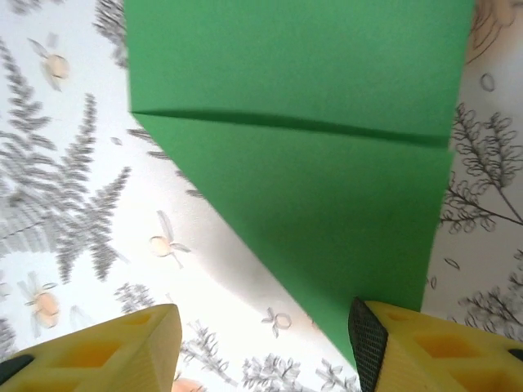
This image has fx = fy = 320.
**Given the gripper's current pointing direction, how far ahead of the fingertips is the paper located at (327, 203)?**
The paper located at (327, 203): 1.6 centimeters.

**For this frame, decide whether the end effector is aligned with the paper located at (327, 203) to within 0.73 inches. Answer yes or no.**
no

